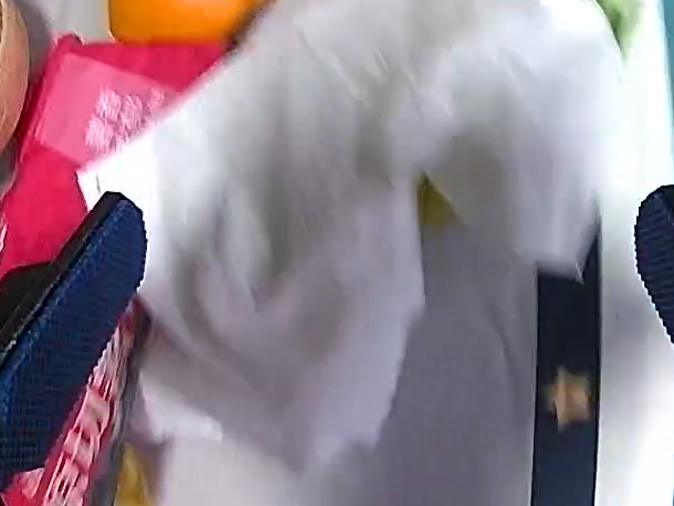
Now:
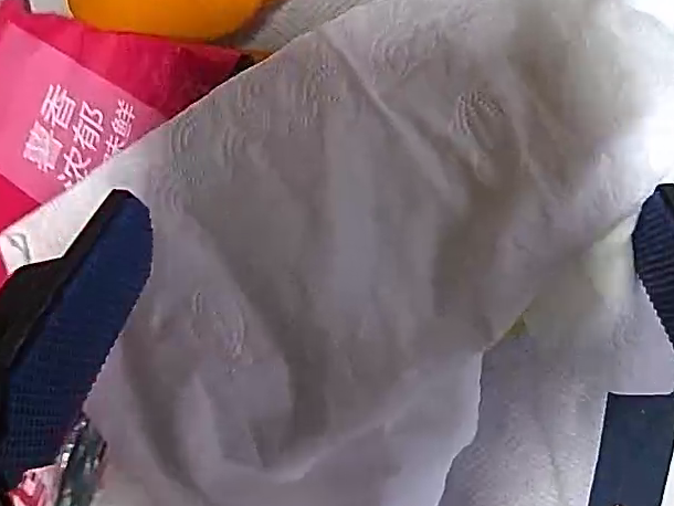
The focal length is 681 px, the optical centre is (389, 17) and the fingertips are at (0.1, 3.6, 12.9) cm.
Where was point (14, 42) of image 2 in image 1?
[71, 65]
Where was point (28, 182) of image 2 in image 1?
[89, 159]
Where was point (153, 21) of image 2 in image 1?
[173, 33]
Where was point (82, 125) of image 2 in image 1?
[127, 111]
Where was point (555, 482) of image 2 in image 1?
[502, 347]
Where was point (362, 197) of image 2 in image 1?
[316, 138]
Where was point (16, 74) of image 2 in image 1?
[74, 87]
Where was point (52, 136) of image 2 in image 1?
[106, 124]
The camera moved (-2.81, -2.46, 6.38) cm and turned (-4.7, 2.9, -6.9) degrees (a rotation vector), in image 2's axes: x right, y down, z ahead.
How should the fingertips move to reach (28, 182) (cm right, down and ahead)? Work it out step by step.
In image 1: (89, 159)
Lens distortion: too large to triangulate
Depth ≈ 15.6 cm
Right of the camera ≈ -9.4 cm
Down from the camera ≈ 4.3 cm
Offset = (right, down, depth) − fingertips = (-9.4, 4.3, 15.6) − (0.1, 3.6, 12.9) = (-9.5, 0.7, 2.7) cm
Is that point where the fingertips would close? no
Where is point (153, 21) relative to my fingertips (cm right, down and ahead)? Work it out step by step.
In image 1: (173, 33)
Lens distortion: small
With the camera's turn undone = (173, 33) rotated by (4.7, -2.9, 6.9) degrees = (137, -52)
Shift in y = -52 − 21 = -73 px
Pixels from centre = -52 − 17 = -69 px
Depth = (focal length × move down − pixels from centre × move ahead) ÷ shift = (681 × (-2.46) − (-69) × 6.38) ÷ (-73) = (-1675.26 − (-440.22)) ÷ (-73) = -1235.04 ÷ (-73) = 16.9 cm
Right of the camera ≈ -6.2 cm
Down from the camera ≈ 0.1 cm
Offset = (right, down, depth) − fingertips = (-6.2, 0.1, 16.9) − (0.1, 3.6, 12.9) = (-6.3, -3.5, 4.0) cm
Is that point where the fingertips would close? no
